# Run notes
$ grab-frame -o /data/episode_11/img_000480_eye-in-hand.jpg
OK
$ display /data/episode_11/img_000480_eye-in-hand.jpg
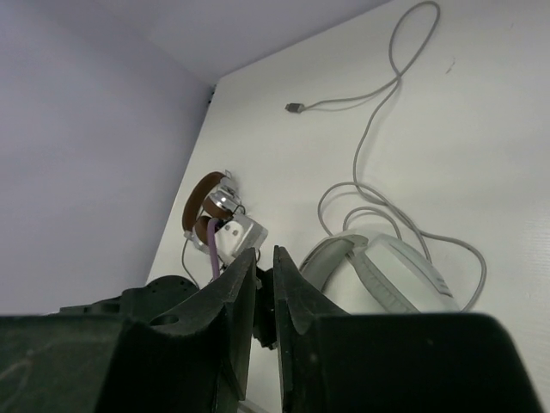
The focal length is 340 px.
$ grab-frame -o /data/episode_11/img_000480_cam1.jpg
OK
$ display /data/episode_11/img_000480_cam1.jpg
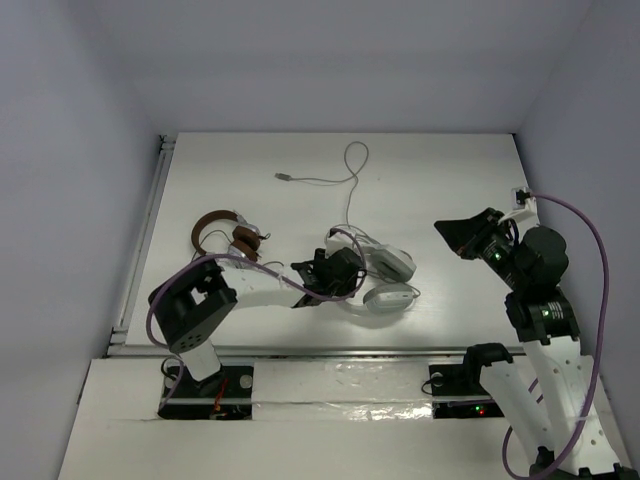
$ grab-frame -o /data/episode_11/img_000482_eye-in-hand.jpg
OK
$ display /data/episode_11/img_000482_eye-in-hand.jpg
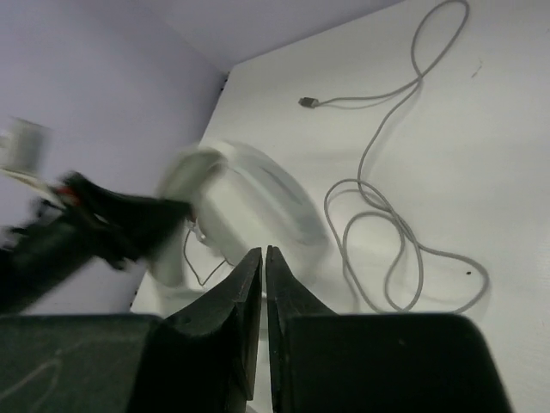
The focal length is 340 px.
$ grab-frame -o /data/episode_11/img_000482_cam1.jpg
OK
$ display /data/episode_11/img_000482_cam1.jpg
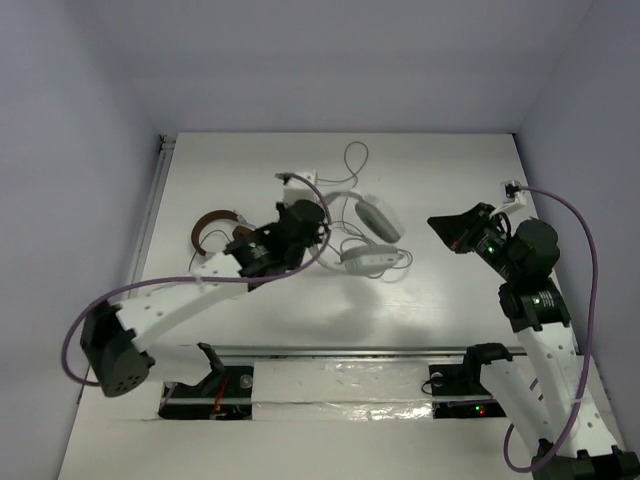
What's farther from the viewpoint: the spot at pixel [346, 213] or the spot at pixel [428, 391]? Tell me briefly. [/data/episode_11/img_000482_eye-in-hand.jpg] That's the spot at pixel [346, 213].
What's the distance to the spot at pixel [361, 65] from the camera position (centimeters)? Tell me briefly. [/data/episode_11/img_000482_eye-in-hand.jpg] 57.9 centimeters.
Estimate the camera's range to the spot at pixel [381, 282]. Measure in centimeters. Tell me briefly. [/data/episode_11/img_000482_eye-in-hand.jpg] Depth: 41.1 centimeters.
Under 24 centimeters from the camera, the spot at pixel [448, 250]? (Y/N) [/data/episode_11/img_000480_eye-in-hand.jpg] N
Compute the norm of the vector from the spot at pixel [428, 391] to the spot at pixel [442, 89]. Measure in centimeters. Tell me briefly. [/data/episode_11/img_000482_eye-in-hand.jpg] Looks like 50.5 centimeters.
